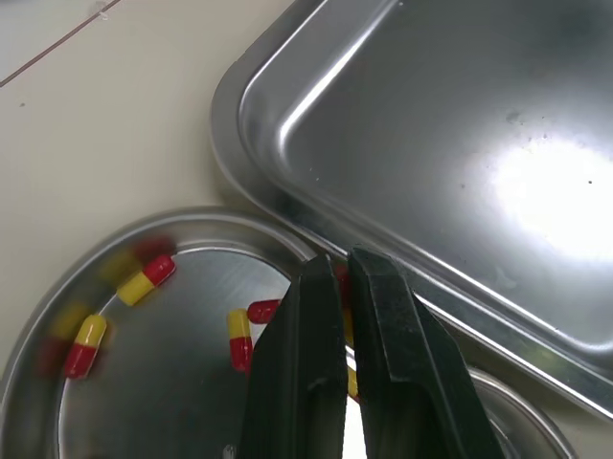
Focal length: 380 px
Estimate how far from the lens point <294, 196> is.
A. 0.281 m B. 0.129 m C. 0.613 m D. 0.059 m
B.
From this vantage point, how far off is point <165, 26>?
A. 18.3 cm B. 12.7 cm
A.
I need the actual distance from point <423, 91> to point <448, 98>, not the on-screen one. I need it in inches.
0.5 in
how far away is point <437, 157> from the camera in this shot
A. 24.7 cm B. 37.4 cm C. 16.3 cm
C.
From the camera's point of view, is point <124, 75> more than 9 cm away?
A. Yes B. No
A.
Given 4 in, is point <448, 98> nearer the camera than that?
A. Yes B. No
B.
